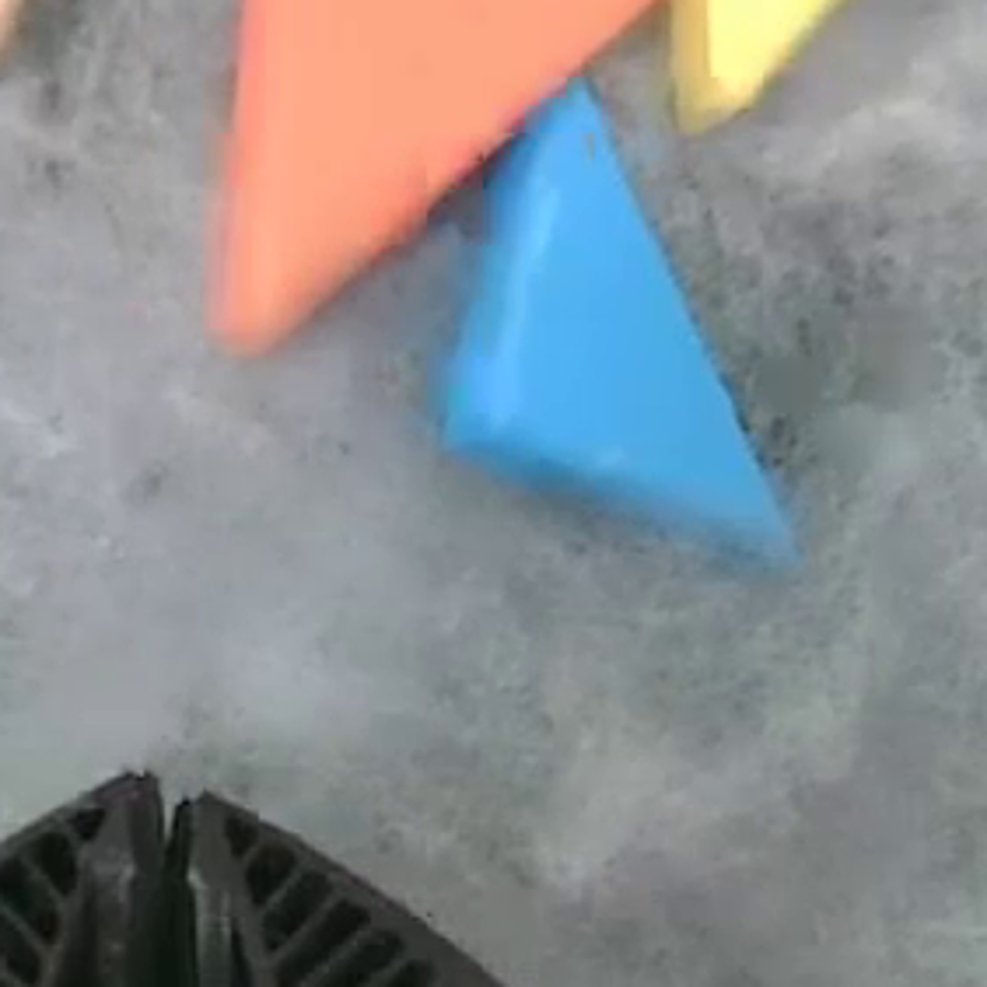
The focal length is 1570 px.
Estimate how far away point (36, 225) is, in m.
0.128
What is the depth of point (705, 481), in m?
0.135
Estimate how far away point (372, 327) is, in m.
0.135
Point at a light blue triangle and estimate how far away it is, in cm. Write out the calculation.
Pixel: (575, 355)
Edges: (443, 428), (691, 314)
Size in the image = sqrt((691 - 443)**2 + (428 - 314)**2) = 273 px
True size ~ 2.4 cm
Distance = focal length * true size / size in the image = 1570 * 2.4 / 273 = 13.8 cm
